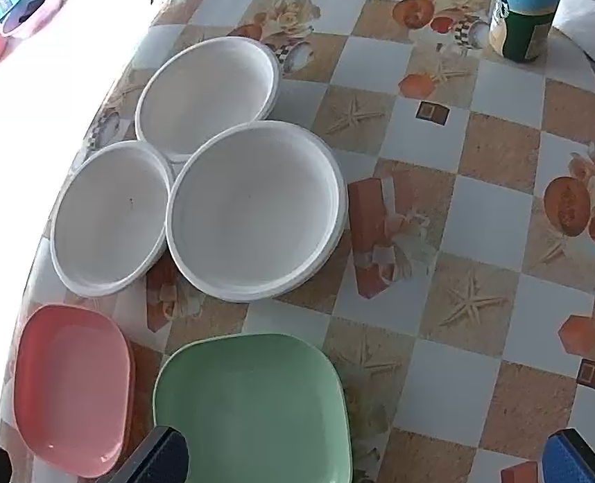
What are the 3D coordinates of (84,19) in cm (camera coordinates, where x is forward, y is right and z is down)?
(142.4, -88.5, -92.7)

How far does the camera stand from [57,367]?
1.137ft

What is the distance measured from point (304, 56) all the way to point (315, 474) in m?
0.36

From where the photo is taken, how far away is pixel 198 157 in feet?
1.04

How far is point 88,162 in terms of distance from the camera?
1.154 feet

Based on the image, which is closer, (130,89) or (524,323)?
(524,323)

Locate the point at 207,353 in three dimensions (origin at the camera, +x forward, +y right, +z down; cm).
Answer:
(30.2, -6.6, 7.8)

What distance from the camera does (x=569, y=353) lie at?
10.27 inches

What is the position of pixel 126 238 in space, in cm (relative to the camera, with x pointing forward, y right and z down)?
(36.7, -15.4, -0.7)

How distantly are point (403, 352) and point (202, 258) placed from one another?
0.16m

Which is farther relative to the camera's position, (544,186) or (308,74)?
(308,74)

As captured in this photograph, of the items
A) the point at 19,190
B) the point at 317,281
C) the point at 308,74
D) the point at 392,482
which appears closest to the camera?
the point at 392,482

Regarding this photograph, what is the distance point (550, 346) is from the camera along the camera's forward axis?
0.873 ft

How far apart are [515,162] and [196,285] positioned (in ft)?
0.86

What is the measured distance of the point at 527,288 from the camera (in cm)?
28.3

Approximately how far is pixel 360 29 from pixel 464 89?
0.403ft

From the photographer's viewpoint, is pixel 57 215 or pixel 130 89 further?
pixel 130 89

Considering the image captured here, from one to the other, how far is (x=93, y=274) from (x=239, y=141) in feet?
0.55

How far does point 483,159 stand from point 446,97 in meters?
0.07

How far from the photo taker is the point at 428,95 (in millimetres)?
351

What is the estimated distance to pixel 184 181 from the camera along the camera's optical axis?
0.32 meters

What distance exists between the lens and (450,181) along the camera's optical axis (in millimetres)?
322

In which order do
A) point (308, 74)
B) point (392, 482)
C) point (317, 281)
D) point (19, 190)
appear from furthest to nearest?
point (19, 190) → point (308, 74) → point (317, 281) → point (392, 482)
